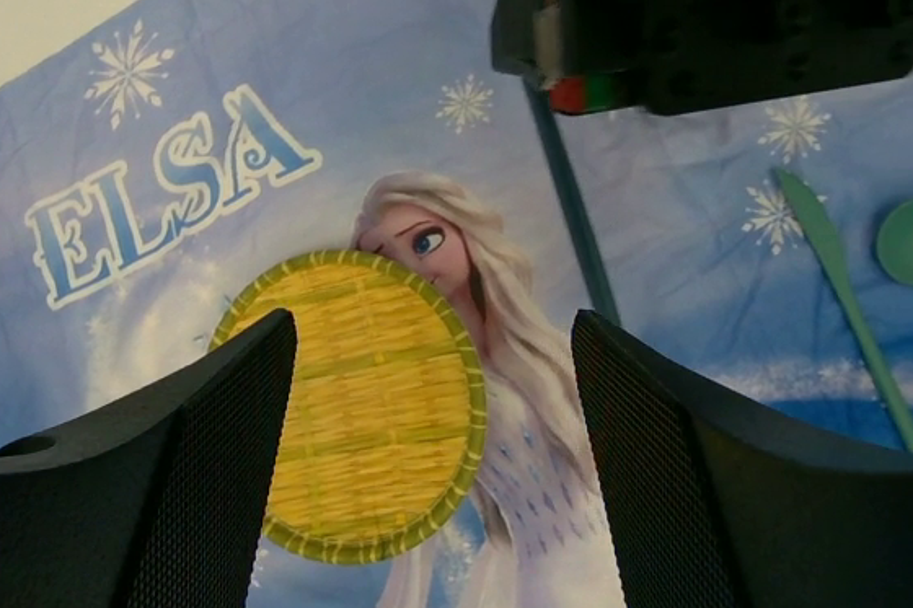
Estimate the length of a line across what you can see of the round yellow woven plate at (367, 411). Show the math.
Real size ≈ 17.5 cm
Edge pixels: (314, 252), (402, 553)
Apparent size = √((402 − 314)² + (553 − 252)²) = 314 px
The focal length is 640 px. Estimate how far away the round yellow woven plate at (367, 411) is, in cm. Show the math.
Distance from the camera = focal length × real size ÷ apparent size = 640 × 17.5 ÷ 314 = 35.7 cm
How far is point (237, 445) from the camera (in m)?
0.108
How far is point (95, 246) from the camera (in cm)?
44.3
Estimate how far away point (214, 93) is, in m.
0.424
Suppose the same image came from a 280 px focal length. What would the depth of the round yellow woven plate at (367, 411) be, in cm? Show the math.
Distance from the camera = focal length × real size ÷ apparent size = 280 × 17.5 ÷ 314 = 15.6 cm
